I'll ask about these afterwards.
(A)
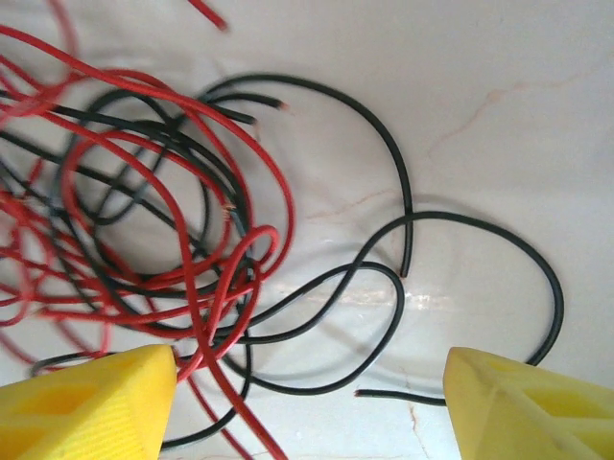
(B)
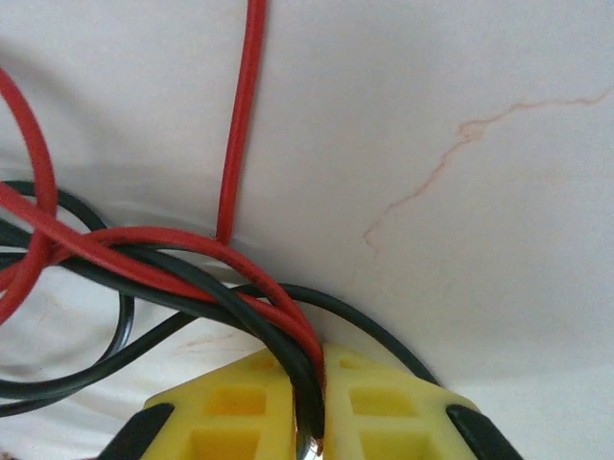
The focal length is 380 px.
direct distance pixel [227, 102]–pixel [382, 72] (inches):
1.2
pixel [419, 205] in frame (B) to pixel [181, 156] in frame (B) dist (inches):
2.0
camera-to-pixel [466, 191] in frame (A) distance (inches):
5.7
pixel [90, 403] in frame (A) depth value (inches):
2.5
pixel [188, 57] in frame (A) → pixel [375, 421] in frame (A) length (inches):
7.2
